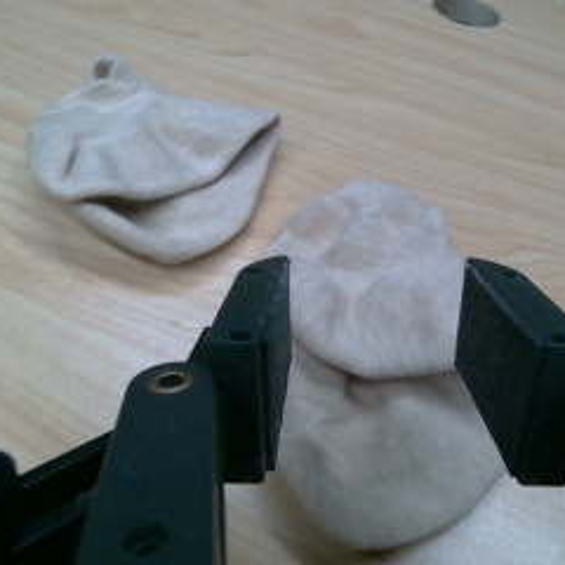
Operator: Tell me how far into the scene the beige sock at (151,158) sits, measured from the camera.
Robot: 18.2 cm.
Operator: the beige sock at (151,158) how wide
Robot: 8.1 cm.
